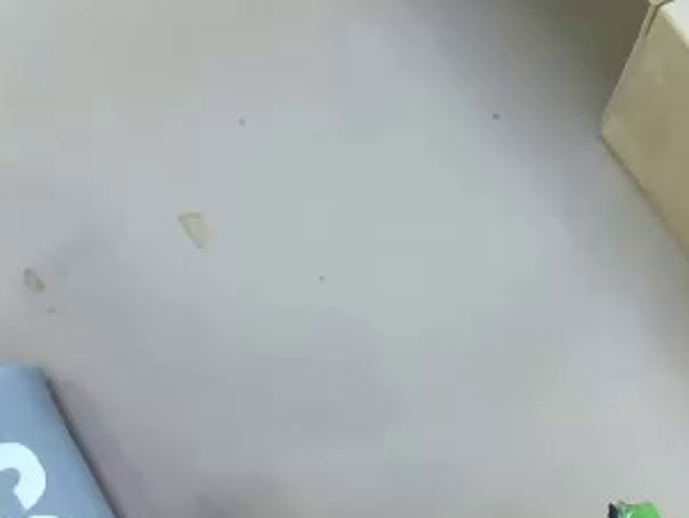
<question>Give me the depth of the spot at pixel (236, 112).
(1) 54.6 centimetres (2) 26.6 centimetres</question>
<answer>(2) 26.6 centimetres</answer>
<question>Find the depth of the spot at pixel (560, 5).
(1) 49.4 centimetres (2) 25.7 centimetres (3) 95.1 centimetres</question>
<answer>(2) 25.7 centimetres</answer>
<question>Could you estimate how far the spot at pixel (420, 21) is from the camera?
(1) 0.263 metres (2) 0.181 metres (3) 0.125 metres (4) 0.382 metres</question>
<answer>(1) 0.263 metres</answer>
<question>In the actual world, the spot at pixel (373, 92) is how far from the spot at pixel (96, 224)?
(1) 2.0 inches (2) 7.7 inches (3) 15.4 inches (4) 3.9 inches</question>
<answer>(4) 3.9 inches</answer>
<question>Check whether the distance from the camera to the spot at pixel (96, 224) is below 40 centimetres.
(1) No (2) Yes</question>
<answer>(2) Yes</answer>
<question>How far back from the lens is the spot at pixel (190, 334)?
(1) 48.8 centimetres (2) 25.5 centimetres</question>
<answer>(2) 25.5 centimetres</answer>
